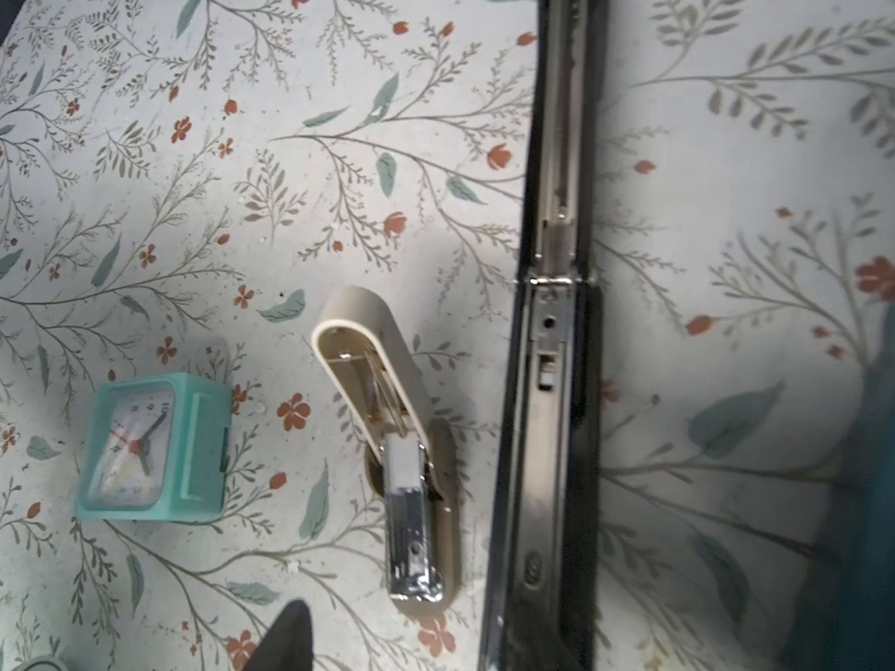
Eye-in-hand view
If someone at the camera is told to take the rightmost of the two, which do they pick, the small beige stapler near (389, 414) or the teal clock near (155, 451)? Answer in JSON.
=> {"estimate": "the small beige stapler"}
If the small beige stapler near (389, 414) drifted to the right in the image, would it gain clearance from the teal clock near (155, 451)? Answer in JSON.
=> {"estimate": "yes"}
